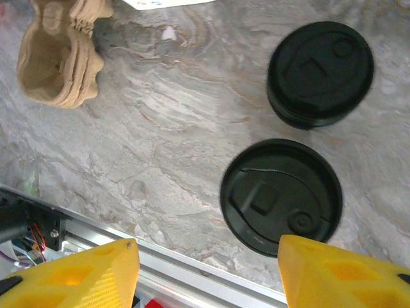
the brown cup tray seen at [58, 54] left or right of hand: Left.
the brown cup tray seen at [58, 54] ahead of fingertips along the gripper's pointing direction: 0.32 m.
